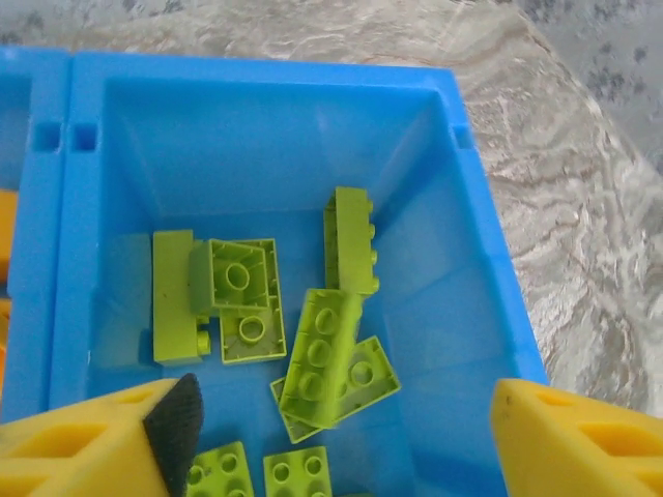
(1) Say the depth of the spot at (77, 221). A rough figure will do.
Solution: 5 inches
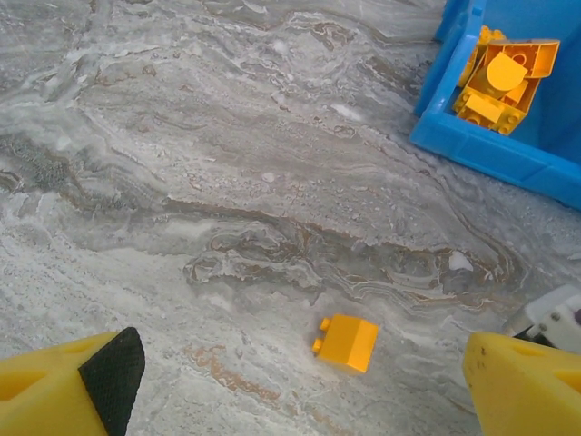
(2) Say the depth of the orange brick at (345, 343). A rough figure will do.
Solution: 9 inches
